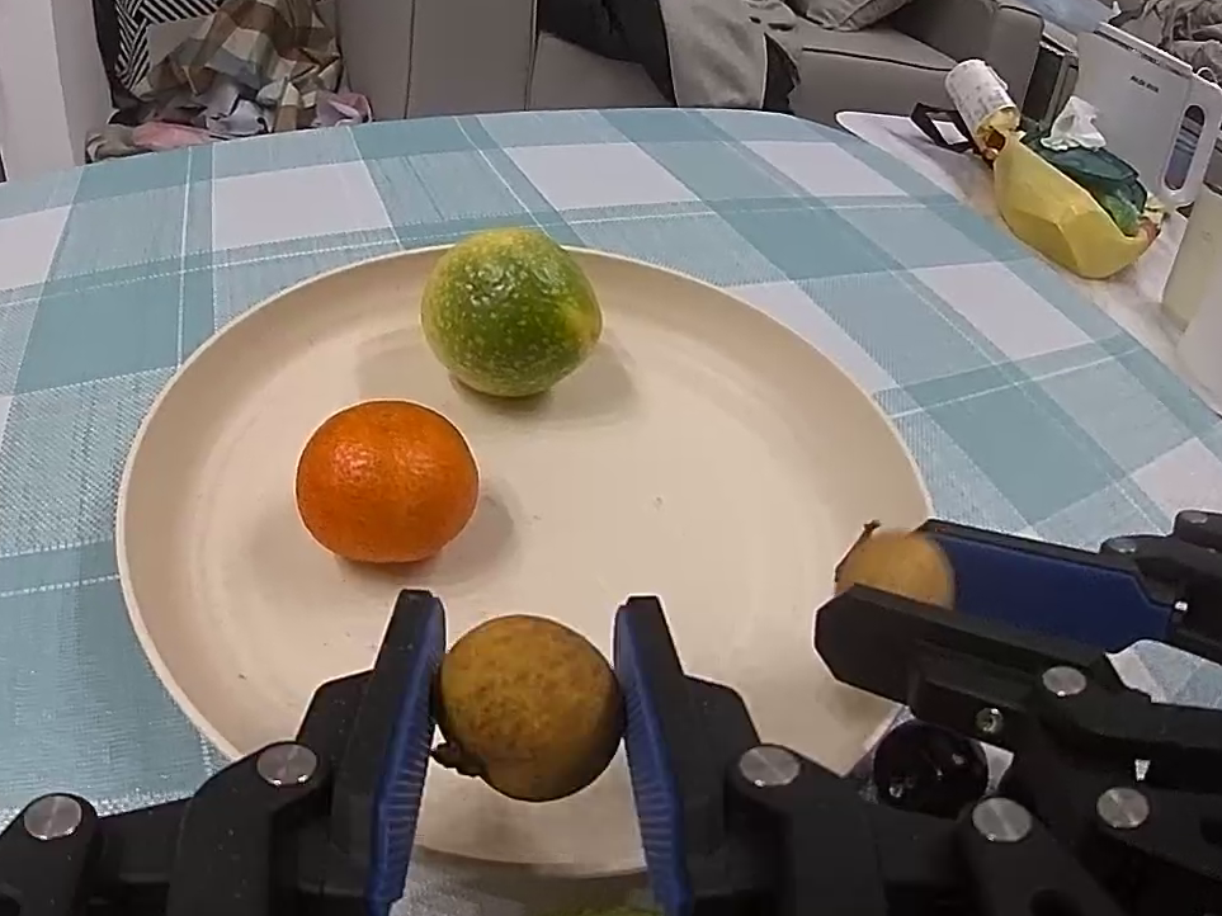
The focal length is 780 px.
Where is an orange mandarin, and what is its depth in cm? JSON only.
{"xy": [388, 482], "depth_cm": 17.6}
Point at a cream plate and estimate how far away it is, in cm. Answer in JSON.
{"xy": [716, 508], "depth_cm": 22.1}
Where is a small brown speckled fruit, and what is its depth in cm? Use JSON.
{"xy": [532, 707], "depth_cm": 9.6}
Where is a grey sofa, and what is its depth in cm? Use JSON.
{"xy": [872, 75], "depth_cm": 127.7}
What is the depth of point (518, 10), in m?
1.044
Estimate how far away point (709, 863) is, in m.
0.067
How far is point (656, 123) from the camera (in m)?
0.486
